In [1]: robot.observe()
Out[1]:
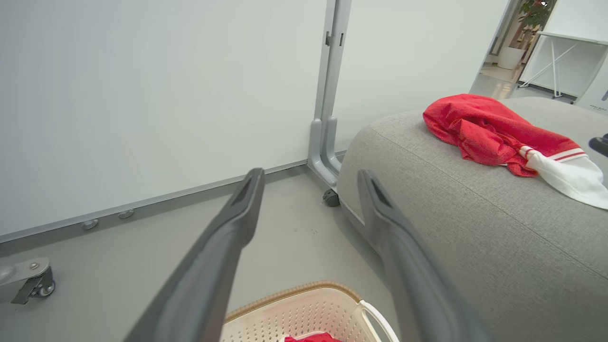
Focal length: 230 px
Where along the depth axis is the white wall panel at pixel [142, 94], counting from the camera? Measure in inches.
19.5
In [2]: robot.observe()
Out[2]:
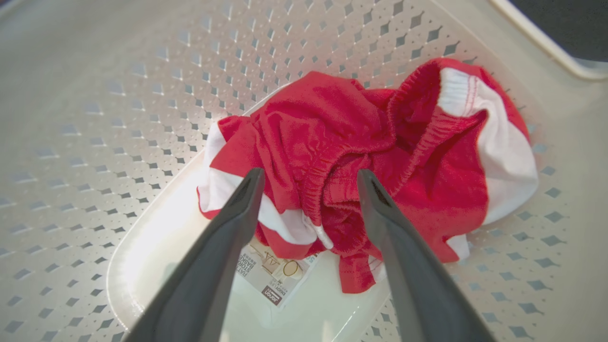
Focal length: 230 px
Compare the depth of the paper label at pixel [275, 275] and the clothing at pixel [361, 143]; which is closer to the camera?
clothing
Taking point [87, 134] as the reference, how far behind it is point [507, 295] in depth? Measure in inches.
1.4
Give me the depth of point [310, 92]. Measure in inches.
6.1
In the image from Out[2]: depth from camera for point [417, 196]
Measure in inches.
6.1
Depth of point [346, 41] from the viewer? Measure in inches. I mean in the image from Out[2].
6.1
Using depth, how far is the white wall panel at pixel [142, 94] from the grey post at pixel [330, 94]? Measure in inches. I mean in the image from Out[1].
20.3
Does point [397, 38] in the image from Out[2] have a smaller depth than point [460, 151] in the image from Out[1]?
yes
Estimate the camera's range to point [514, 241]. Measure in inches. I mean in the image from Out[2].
5.5
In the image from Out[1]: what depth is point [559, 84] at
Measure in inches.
101.6
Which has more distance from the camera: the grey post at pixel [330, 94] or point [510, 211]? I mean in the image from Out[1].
grey post at pixel [330, 94]
